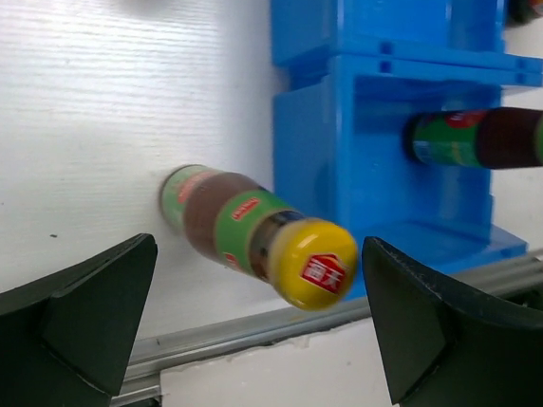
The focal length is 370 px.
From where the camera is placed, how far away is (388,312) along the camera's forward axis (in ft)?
0.374

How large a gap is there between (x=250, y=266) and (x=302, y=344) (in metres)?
0.244

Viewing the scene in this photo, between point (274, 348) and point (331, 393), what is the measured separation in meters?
0.095

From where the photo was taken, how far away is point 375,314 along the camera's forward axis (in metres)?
0.129

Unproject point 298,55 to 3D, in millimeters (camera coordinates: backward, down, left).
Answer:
(-267, -107, -20)

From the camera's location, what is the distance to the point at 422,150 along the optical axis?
1.187ft

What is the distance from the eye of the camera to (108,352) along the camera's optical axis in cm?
11.1

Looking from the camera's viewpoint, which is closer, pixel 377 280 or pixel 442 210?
pixel 377 280

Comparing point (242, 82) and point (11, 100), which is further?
point (242, 82)

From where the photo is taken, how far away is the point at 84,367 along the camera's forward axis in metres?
0.097

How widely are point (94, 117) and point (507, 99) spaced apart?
459 mm

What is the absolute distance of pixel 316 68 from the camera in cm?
25.5

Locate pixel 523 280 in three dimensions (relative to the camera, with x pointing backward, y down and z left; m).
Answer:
(-0.518, 0.108, -0.353)

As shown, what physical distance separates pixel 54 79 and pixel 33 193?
3.06 inches

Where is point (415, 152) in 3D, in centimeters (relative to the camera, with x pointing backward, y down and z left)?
(-37.7, -5.2, -14.6)

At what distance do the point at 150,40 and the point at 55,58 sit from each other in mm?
64

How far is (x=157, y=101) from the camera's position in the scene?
0.904 feet

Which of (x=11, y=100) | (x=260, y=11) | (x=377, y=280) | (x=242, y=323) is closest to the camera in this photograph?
(x=377, y=280)

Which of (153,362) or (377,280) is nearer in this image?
(377,280)

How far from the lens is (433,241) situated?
0.333 m

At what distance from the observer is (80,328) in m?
0.095

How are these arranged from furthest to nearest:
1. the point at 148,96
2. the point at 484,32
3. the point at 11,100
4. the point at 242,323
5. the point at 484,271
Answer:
the point at 484,271 > the point at 484,32 > the point at 242,323 > the point at 148,96 > the point at 11,100

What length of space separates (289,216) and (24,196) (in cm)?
20.1
